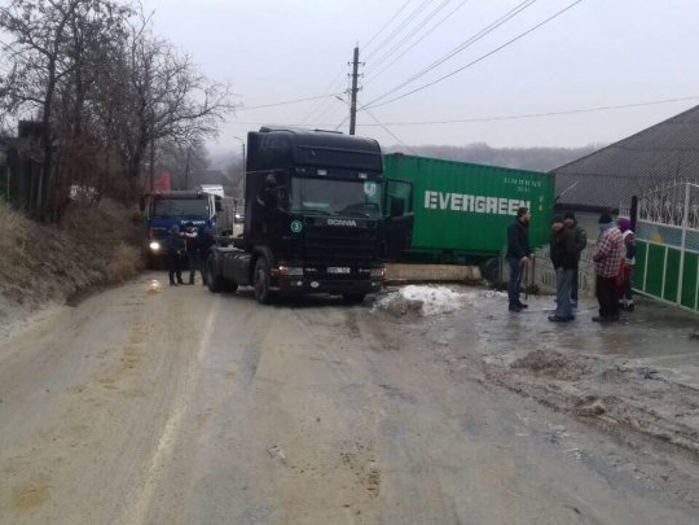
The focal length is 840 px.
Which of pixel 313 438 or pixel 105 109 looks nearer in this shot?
pixel 313 438

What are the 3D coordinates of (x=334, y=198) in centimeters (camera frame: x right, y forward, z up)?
(-31, 1737, 132)

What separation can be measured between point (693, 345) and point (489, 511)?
255 inches

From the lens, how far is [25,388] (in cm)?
906

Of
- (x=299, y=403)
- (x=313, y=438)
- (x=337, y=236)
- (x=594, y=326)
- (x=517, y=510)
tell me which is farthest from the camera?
(x=337, y=236)

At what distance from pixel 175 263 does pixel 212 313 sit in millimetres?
8185

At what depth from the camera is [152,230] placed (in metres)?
28.6

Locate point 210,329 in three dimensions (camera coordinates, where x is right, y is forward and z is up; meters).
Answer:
(-2.30, 13.82, -1.11)

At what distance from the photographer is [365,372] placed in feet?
33.6

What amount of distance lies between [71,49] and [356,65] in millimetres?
21554

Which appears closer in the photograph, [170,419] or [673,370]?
[170,419]

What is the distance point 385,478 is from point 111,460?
2.09 m

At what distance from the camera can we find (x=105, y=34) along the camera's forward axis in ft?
85.6

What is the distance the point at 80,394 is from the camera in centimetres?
866

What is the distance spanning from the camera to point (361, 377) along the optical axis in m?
9.88

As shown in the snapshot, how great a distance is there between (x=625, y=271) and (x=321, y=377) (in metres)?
6.70

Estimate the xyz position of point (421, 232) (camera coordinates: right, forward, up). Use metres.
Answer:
(2.06, 24.00, 0.85)

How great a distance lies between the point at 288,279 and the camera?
17172 mm

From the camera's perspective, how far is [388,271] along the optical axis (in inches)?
850

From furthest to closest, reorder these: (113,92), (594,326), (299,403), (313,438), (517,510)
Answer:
1. (113,92)
2. (594,326)
3. (299,403)
4. (313,438)
5. (517,510)

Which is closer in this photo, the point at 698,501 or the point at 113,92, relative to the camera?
the point at 698,501

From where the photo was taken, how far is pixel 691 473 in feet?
20.7

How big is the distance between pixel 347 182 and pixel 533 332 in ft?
20.3
